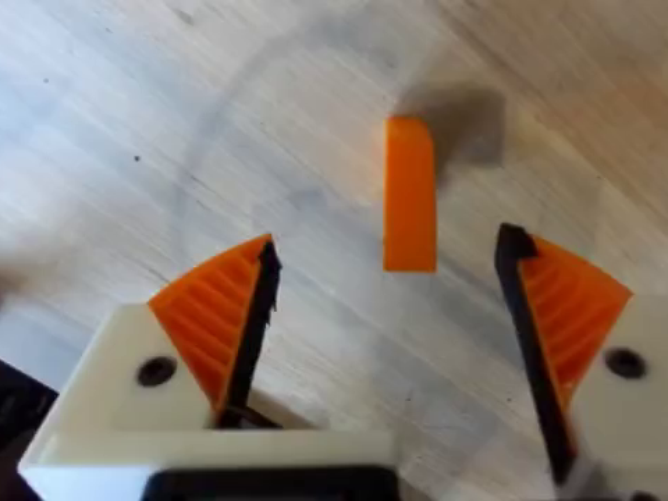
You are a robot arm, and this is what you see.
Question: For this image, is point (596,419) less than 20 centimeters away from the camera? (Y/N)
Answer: Y.

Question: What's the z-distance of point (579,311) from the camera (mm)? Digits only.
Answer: 165

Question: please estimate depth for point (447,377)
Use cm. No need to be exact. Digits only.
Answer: 31

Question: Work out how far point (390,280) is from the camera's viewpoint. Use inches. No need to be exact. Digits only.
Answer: 11

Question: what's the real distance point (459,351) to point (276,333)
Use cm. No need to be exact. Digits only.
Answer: 11

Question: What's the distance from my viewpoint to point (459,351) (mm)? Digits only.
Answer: 305

